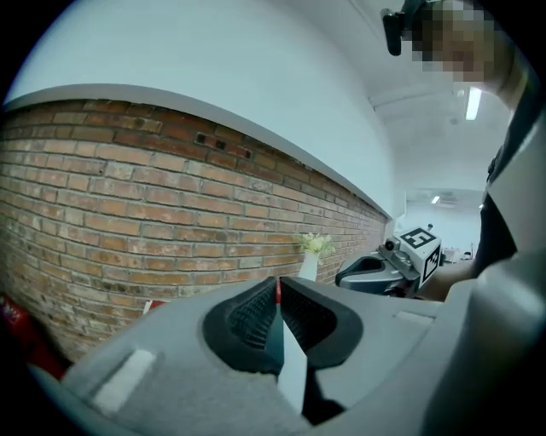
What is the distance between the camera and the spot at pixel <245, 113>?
340 millimetres
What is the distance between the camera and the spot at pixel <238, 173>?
496 millimetres
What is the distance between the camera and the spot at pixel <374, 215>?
1568 millimetres
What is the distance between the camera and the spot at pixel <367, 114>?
930 millimetres
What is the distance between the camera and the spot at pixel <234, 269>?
517 millimetres
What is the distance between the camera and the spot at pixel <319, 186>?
784 millimetres
